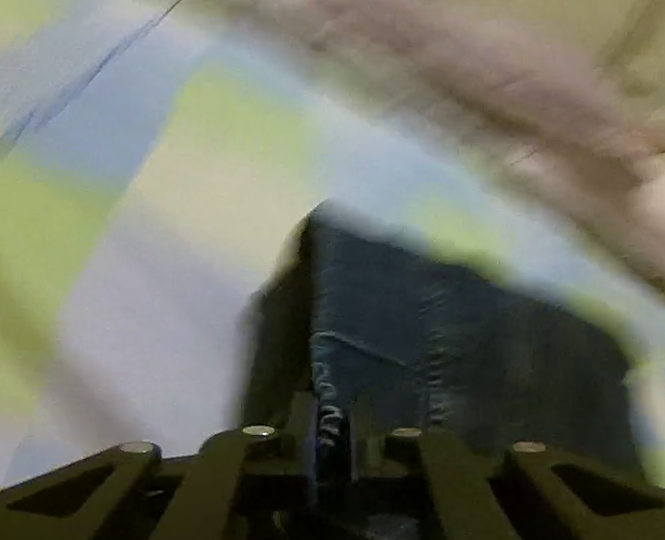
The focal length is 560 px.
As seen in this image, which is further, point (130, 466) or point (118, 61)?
point (118, 61)

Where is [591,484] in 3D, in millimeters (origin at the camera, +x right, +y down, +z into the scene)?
(42, 35, 80)

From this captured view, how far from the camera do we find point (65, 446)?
17.4cm

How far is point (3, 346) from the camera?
0.189m

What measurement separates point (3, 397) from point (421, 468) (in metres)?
0.155

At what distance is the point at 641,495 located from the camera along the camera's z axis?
0.073m

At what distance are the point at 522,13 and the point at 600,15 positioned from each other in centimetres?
49.0

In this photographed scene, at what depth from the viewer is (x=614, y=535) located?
62 mm

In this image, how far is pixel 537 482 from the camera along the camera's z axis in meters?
0.078

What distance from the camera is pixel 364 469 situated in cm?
10.0

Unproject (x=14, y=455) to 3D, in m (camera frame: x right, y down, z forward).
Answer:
(-0.106, 0.061, 0.158)

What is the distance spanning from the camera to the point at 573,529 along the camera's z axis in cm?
6.4

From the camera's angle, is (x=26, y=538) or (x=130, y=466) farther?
(x=130, y=466)

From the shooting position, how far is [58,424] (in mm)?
179

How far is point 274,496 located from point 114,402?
0.444 ft

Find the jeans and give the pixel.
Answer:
[459, 316]

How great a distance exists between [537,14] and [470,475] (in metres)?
3.060

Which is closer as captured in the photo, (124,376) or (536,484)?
(536,484)
